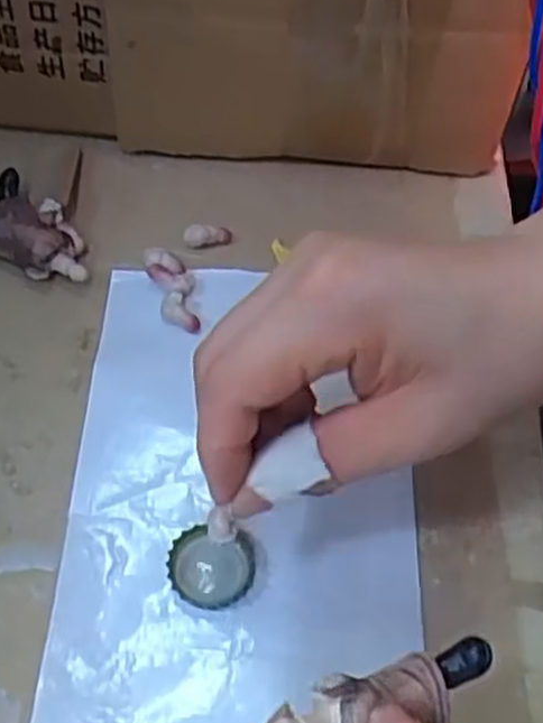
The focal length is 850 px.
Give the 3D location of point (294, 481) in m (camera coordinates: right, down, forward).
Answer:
(0.007, 0.035, 0.248)

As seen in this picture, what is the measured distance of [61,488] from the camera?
0.300 m

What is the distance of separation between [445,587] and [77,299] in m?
0.181

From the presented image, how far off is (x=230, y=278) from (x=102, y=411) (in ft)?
0.276

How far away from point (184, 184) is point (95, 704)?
0.745ft

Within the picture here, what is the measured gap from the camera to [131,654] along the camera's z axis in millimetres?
271

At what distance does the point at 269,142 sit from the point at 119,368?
0.135m

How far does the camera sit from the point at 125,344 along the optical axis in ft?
1.101

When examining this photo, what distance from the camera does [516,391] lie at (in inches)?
9.38

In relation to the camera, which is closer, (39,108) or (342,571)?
(342,571)

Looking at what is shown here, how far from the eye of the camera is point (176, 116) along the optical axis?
0.379 meters

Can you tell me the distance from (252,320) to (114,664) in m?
0.118

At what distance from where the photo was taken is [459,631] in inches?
11.21

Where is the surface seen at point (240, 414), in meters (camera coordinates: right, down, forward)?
(-0.008, 0.014, 0.234)

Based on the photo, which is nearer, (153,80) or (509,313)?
(509,313)

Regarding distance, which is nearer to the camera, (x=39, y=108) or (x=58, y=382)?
(x=58, y=382)

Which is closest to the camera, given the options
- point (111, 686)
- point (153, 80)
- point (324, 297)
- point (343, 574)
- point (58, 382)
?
point (324, 297)

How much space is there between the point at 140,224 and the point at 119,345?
6.4 cm

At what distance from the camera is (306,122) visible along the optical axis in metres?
0.384

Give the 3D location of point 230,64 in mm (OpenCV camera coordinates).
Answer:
(-17, -125, 355)

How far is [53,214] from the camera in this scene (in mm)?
354

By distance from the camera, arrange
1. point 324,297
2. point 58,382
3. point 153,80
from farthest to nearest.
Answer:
point 153,80 → point 58,382 → point 324,297

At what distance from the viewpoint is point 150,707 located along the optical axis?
26.2cm
